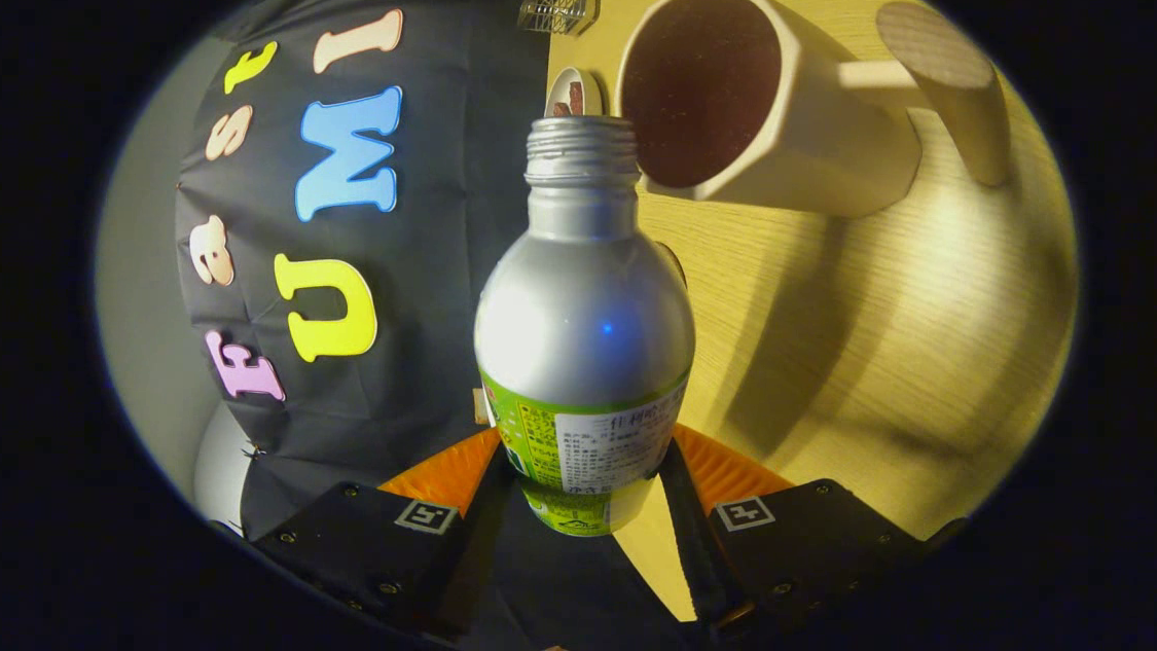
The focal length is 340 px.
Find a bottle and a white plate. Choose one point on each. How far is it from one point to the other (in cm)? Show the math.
Bottle: pixel (584, 335), depth ~ 7.4 cm
White plate: pixel (571, 76), depth ~ 39.5 cm
Offset in the image plane ~ 37.6 cm
Depth offset = 39.5 - 7.4 = 32.1 cm
Total distance = sqrt(offset in the image plane**2 + depth offset**2) = sqrt(37.6**2 + 32.1**2) = 49.4 cm
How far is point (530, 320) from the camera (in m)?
0.076
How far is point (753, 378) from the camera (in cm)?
21.9
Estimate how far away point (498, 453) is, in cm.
11.7
